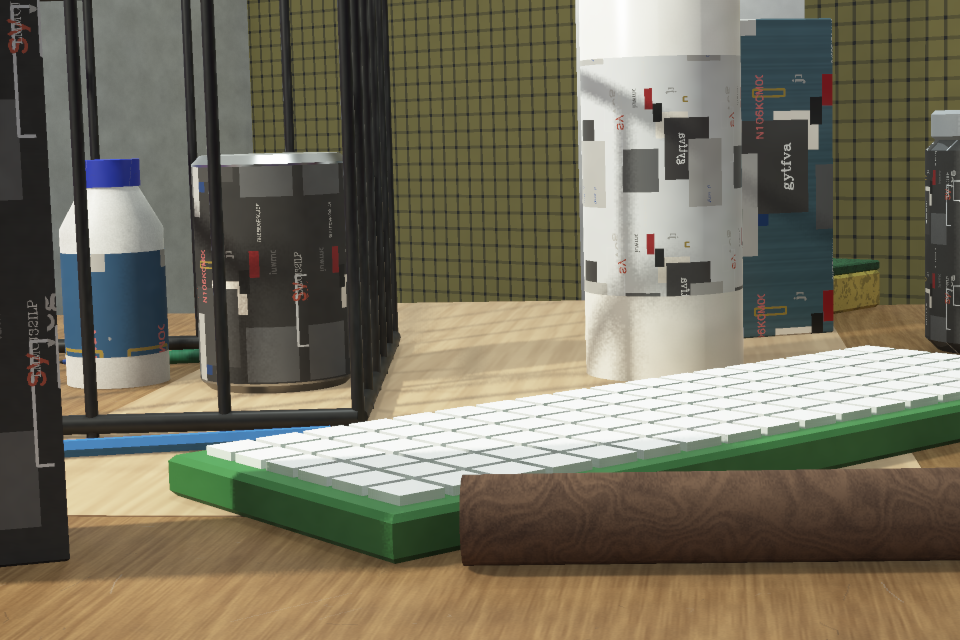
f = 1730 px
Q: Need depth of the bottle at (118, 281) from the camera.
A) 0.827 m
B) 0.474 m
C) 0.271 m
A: A) 0.827 m
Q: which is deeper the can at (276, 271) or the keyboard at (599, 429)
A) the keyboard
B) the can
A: B) the can
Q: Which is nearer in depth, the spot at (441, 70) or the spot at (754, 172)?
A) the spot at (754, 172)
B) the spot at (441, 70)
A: A) the spot at (754, 172)
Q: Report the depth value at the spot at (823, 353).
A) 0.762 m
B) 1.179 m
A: A) 0.762 m
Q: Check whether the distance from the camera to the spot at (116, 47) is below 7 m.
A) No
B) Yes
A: B) Yes
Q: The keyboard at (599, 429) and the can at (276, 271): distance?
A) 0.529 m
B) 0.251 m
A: B) 0.251 m
